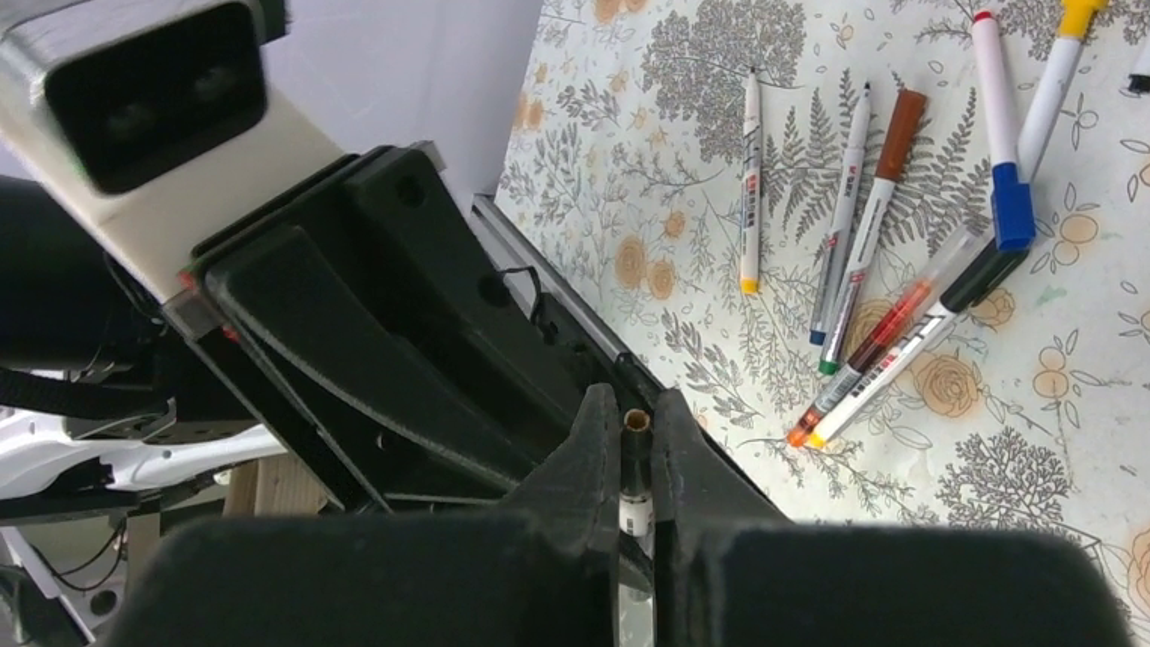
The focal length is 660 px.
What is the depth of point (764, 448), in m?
0.375
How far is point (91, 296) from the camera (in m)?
0.182
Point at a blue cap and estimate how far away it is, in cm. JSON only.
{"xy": [1013, 208], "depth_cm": 24.8}
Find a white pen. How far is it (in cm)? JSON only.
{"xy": [837, 242], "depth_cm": 32.9}
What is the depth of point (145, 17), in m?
0.117
